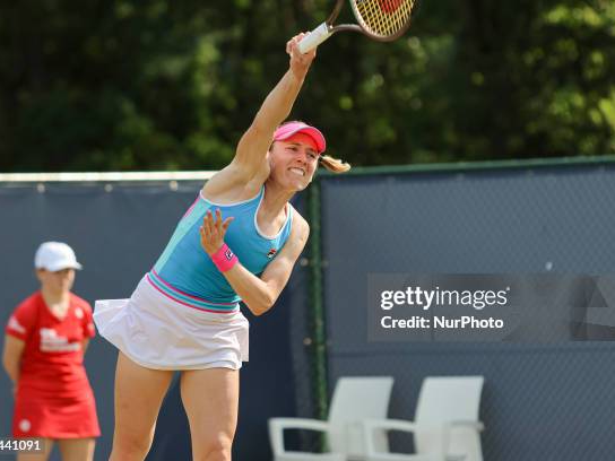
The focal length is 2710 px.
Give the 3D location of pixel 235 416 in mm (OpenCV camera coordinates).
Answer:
(-272, 705, 10265)

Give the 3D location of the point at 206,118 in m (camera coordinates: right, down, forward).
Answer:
(-1.51, -1.68, 40.50)

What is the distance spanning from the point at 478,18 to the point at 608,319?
22.0 m

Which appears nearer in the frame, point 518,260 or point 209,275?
point 209,275

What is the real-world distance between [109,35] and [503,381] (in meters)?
25.8

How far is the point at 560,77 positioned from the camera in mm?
34846

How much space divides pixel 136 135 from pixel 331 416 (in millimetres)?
21834

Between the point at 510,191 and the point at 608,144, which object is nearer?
the point at 510,191

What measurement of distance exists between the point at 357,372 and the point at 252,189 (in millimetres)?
6419

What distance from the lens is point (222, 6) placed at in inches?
1618

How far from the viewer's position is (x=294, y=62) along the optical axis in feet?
30.8

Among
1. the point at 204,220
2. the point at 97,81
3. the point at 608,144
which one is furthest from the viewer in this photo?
the point at 97,81

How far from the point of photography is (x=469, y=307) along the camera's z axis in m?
14.4

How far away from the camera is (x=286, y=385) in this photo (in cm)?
1648

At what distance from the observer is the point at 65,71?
41.8 meters

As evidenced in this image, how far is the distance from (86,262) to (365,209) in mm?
1674

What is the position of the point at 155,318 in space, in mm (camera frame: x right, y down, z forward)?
(-572, 329, 10179)

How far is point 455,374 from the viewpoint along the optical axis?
15485mm

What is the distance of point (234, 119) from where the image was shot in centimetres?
4041

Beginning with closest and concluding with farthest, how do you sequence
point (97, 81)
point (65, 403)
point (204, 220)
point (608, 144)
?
point (204, 220)
point (65, 403)
point (608, 144)
point (97, 81)

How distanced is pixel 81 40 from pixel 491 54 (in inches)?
343

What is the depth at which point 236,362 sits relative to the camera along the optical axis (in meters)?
10.3

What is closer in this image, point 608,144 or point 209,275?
point 209,275
